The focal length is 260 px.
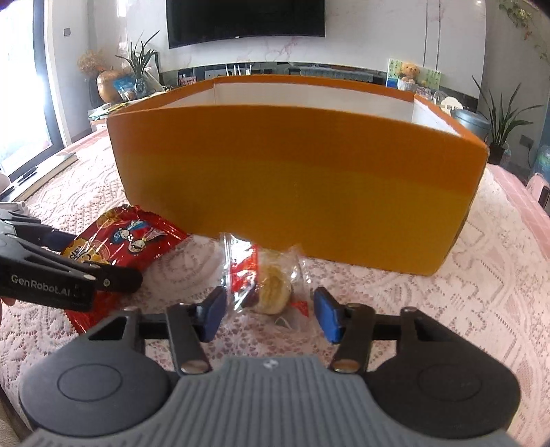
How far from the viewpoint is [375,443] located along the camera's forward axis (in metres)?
0.035

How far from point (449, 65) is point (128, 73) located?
2.561 metres

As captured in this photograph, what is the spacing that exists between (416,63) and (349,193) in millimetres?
1820

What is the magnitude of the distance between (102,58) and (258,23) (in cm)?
160.7

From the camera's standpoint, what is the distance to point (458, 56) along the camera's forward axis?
109.1 cm

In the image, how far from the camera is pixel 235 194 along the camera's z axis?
18.4 cm

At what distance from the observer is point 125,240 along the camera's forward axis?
0.600 feet

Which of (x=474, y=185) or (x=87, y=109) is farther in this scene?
(x=87, y=109)

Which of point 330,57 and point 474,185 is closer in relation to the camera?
point 474,185

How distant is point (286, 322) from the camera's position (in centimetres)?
13.7

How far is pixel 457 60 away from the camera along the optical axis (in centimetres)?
111.3

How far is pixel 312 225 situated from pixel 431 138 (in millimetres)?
101

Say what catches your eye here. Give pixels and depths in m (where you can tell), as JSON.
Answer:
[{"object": "orange box", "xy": [296, 172], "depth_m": 0.159}, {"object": "clear-wrapped pastry", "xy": [272, 285]}]

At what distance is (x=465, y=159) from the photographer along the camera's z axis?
11.8 cm

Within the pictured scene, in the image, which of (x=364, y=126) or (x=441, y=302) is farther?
(x=441, y=302)

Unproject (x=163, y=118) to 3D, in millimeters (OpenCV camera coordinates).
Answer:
(-78, -81, 159)

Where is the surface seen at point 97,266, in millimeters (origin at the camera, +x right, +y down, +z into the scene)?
(-108, 21, 130)

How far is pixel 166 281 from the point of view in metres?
0.186
